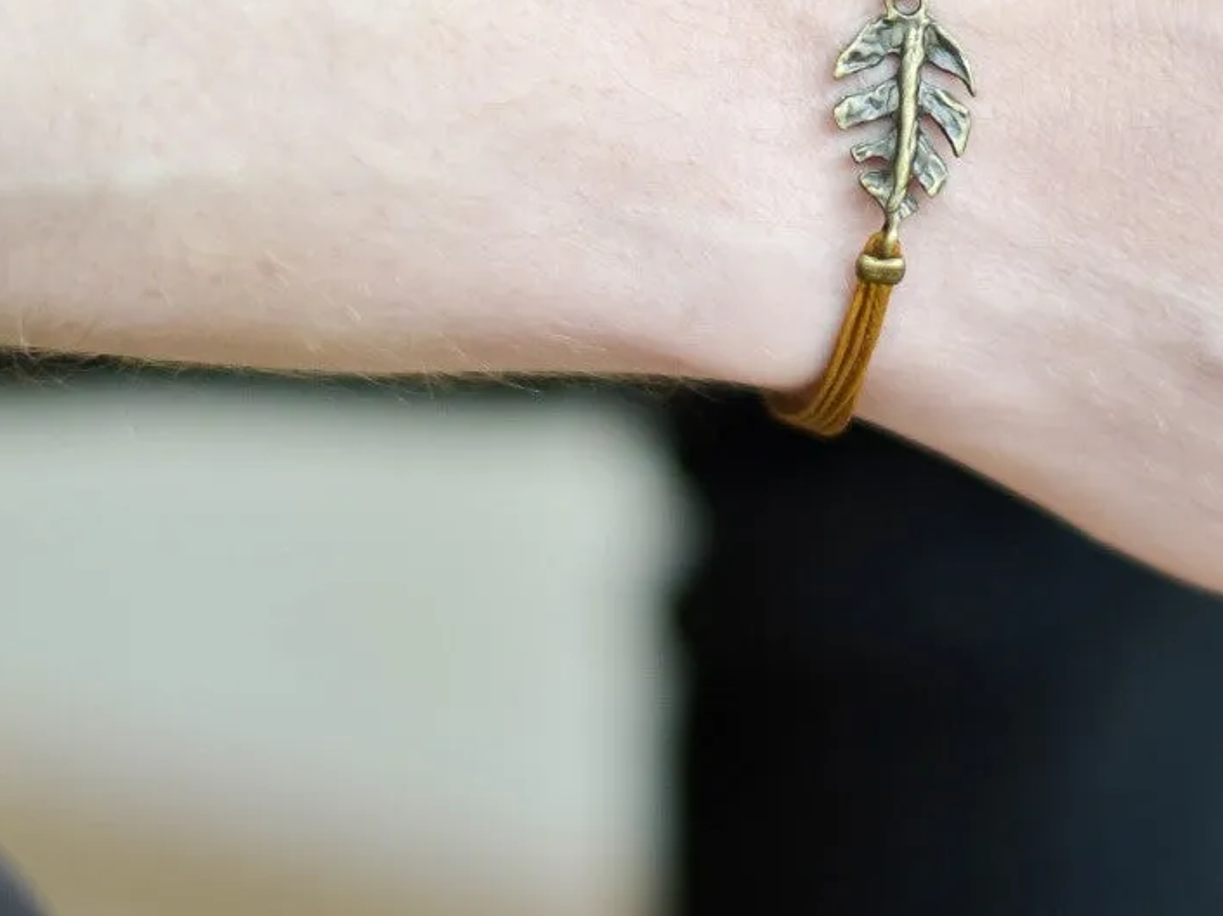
In reality, the leaf charm is fourteen millimetres wide.
End to end, the leaf charm spans about twenty-one millimetres.
The Euclidean distance from the leaf charm seen at (x=904, y=104) to the bracelet seen at (x=883, y=103) measures three millimetres.
